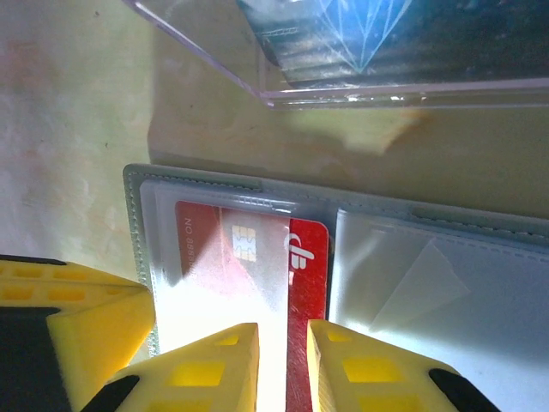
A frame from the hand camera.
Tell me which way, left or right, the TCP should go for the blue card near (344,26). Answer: Right
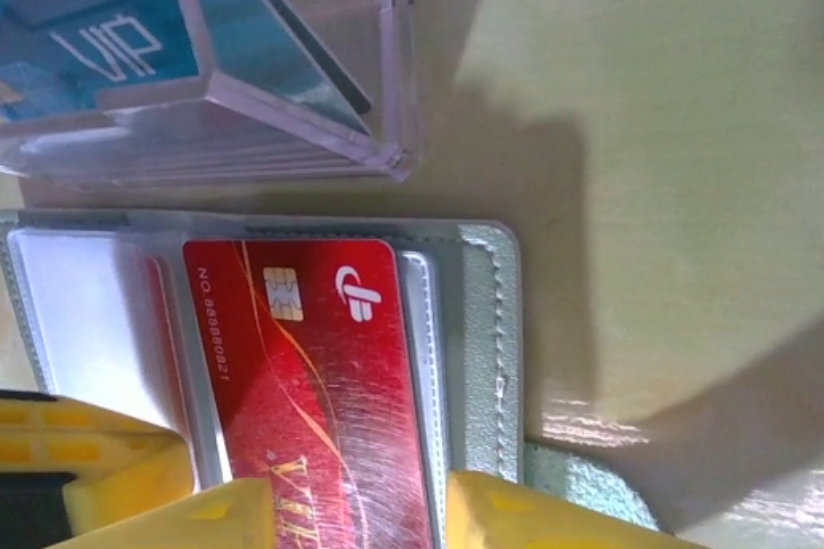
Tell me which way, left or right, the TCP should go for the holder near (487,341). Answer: Right
